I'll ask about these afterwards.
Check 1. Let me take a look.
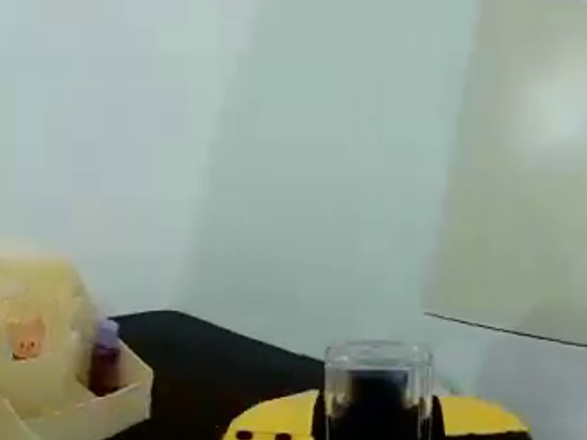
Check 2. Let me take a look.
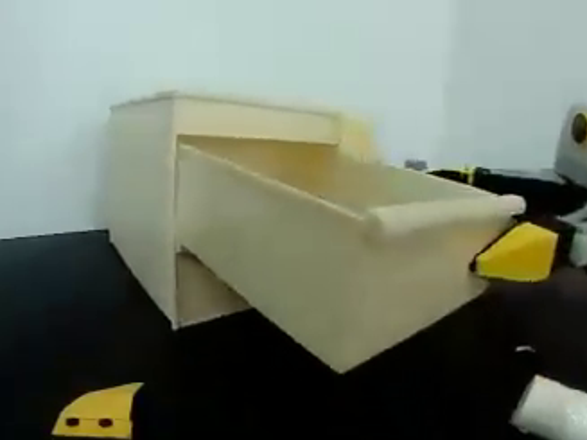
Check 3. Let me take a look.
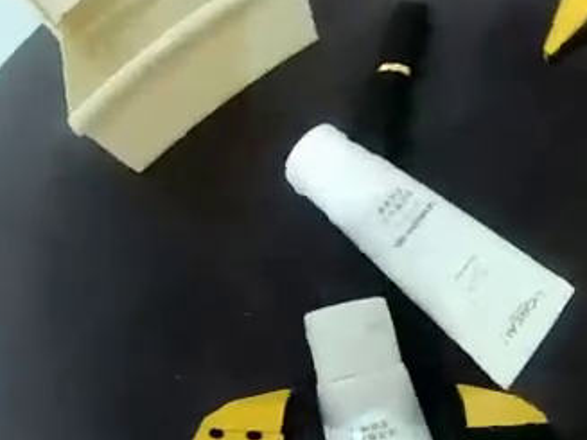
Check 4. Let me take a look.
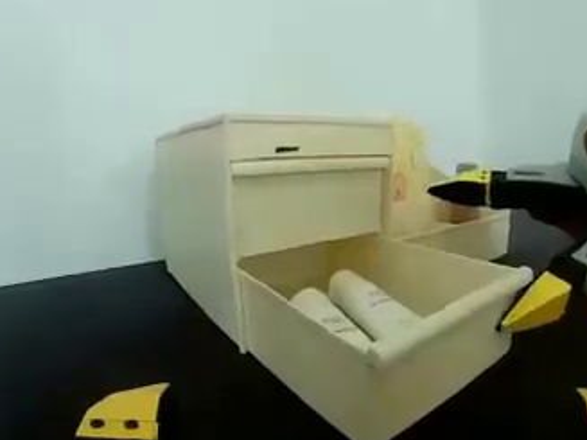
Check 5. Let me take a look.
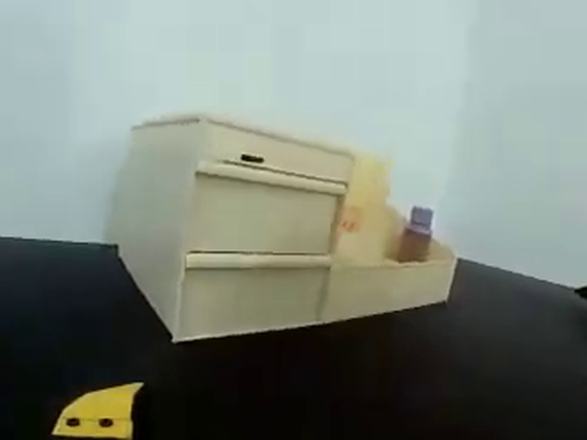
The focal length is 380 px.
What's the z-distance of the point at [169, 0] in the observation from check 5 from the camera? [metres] 0.423
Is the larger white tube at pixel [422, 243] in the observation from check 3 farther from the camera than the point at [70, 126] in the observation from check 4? No.
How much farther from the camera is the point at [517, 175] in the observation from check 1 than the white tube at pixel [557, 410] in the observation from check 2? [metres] 0.506
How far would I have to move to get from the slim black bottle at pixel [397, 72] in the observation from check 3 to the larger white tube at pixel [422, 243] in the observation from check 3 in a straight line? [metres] 0.082
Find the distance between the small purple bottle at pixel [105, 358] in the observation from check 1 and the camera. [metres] 0.346
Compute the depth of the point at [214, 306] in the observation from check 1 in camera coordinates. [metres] 0.818
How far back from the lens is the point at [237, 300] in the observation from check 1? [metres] 0.799
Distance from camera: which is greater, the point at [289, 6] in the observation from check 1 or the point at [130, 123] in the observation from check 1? point at [289, 6] in the observation from check 1
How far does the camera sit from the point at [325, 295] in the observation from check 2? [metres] 0.129
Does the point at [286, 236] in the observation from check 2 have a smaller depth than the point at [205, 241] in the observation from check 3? Yes.
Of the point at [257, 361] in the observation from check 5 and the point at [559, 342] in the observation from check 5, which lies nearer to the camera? point at [257, 361] in the observation from check 5
